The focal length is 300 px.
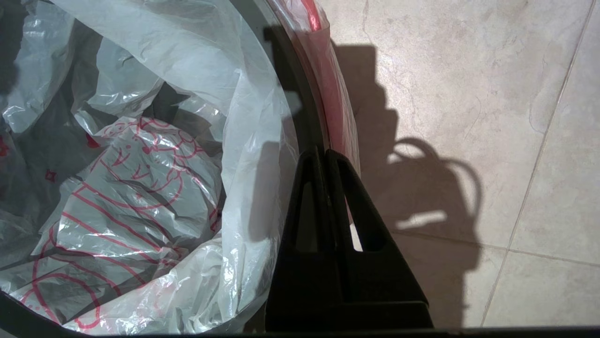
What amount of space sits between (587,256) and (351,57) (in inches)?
15.39

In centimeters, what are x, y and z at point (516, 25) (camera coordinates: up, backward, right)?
(15.9, -32.9, 23.4)

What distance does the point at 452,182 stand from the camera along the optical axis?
1.273 feet

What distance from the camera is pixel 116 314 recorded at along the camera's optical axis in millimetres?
181

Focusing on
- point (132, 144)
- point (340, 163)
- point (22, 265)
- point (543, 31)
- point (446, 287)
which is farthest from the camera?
point (446, 287)

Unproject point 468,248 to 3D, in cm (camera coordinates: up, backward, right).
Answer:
(-10.6, -40.7, 22.4)

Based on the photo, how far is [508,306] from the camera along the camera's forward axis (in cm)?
41.7

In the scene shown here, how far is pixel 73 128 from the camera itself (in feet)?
0.80

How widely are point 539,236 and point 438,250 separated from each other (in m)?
0.12

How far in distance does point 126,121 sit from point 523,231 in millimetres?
473

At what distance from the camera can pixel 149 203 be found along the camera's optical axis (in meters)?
0.25

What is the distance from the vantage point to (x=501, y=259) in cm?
40.2

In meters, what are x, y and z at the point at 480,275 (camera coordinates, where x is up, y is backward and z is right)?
(-0.144, -0.413, 0.244)

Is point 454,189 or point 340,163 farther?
point 454,189

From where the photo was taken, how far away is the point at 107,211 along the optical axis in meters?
0.23

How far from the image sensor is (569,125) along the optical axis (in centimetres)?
34.8

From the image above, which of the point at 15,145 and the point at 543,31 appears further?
the point at 543,31

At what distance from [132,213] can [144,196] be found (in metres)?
0.02

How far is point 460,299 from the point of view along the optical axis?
1.398 ft

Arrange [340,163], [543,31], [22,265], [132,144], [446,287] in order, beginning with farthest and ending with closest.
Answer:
[446,287] > [543,31] > [132,144] > [22,265] > [340,163]

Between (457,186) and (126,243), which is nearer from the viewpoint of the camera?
(126,243)

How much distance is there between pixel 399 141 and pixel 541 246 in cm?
23.0

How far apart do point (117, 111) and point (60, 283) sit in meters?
0.14
